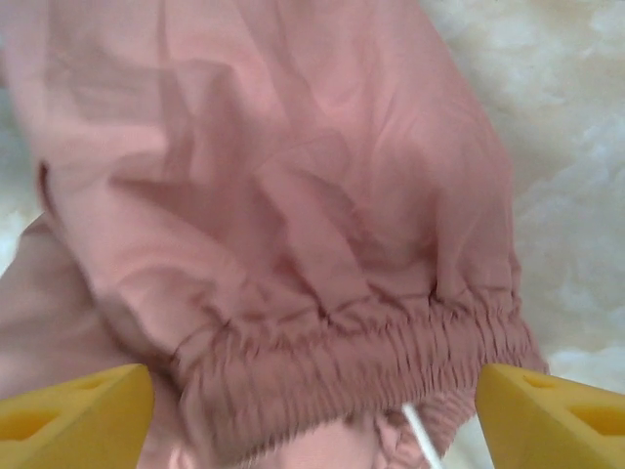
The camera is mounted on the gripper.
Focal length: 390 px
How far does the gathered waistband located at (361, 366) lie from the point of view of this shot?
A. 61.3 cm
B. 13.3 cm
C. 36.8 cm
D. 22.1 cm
B

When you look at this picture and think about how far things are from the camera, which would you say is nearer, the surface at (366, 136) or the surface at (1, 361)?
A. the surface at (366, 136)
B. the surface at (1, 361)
B

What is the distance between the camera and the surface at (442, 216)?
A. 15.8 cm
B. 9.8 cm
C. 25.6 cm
A

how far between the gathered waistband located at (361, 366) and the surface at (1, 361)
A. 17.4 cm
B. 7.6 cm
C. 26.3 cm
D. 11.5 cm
D

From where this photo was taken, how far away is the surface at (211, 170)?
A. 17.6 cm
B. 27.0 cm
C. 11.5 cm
A

